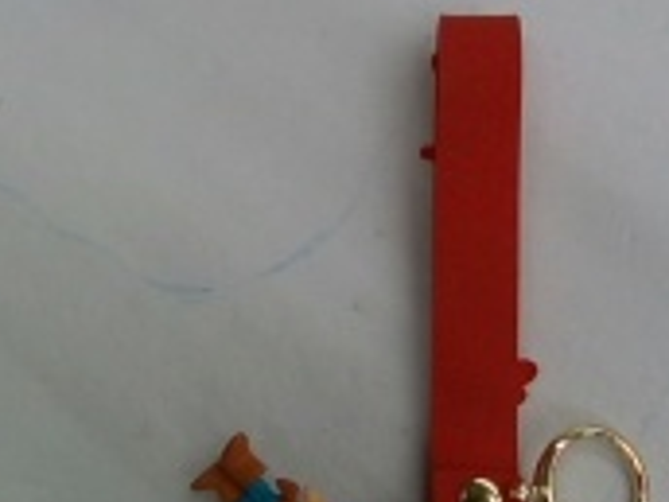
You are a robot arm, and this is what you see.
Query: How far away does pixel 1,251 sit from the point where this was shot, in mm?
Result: 169 mm
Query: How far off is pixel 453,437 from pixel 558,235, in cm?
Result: 4.8 cm
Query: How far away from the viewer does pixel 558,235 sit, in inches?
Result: 7.1 in
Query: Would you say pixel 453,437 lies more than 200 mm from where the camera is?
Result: no
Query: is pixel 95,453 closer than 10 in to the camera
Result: yes
